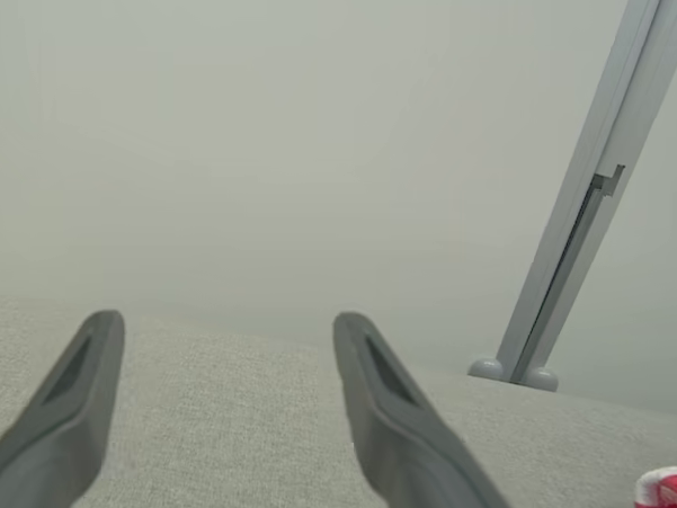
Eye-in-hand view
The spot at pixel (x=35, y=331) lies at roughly 36.8 centimetres from the camera.
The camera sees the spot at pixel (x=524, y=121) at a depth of 64.7 centimetres.
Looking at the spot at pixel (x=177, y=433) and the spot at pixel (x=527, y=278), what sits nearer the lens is the spot at pixel (x=177, y=433).
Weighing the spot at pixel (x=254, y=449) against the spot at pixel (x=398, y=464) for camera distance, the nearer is the spot at pixel (x=398, y=464).
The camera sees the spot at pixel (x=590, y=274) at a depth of 70.9 centimetres.
